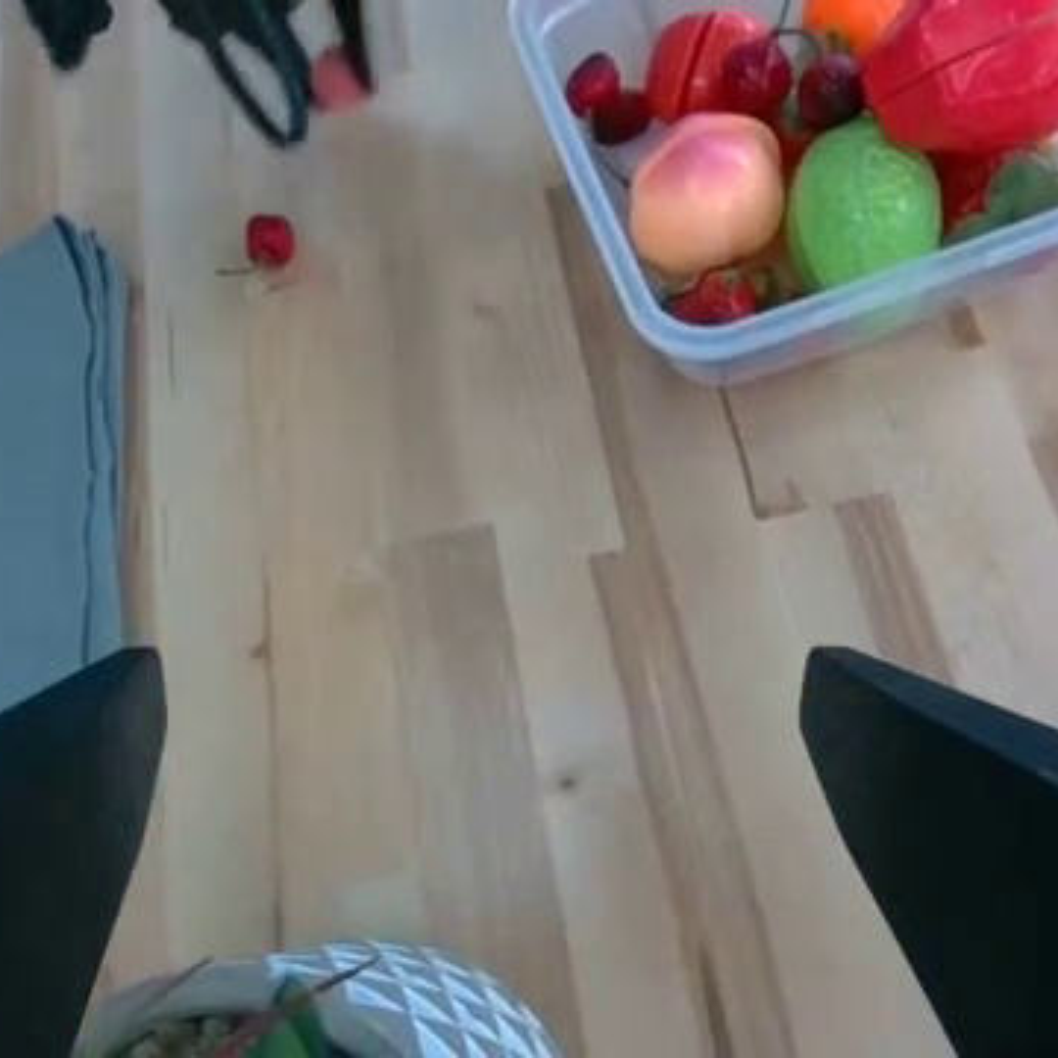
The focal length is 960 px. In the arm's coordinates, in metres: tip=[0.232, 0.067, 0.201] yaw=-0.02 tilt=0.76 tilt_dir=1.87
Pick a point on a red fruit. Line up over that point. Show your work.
Red fruit: pixel (592, 86)
Spot straight below the gripper: (652, 811)
Offset right in the picture ≈ 0.002 m
Offset up in the picture ≈ 0.260 m
Picture right, in the arm's axes = (cos(yaw), sin(yaw)) = (cos(-0.02), sin(-0.02)) = (1.000, -0.020)
Picture up, in the arm's axes = (-sin(yaw), cos(yaw)) = (0.020, 1.000)
Move = offset right * picture right + offset up * picture up = 0.002 * (1.000, -0.020) + 0.260 * (0.020, 1.000) = (0.007, 0.260) m
New position = tip + move = (0.232, 0.067) + (0.007, 0.260) = (0.239, 0.327) m
Length of the move = sqrt(0.007^2 + 0.260^2) = 0.260 m
Already lined up (within 0.02 m)? 0.260 >= 0.02, so no
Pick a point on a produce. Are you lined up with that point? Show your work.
Produce: pixel (709, 186)
Spot straight below the gripper: (652, 811)
Offset right in the picture ≈ 0.038 m
Offset up in the picture ≈ 0.194 m
Picture right, in the arm's axes = (cos(yaw), sin(yaw)) = (cos(-0.02), sin(-0.02)) = (1.000, -0.020)
Picture up, in the arm's axes = (-sin(yaw), cos(yaw)) = (0.020, 1.000)
Move = offset right * picture right + offset up * picture up = 0.038 * (1.000, -0.020) + 0.194 * (0.020, 1.000) = (0.042, 0.193) m
New position = tip + move = (0.232, 0.067) + (0.042, 0.193) = (0.274, 0.260) m
Length of the move = sqrt(0.042^2 + 0.193^2) = 0.198 m
Lined up (within 0.02 m)? 0.198 >= 0.02, so no
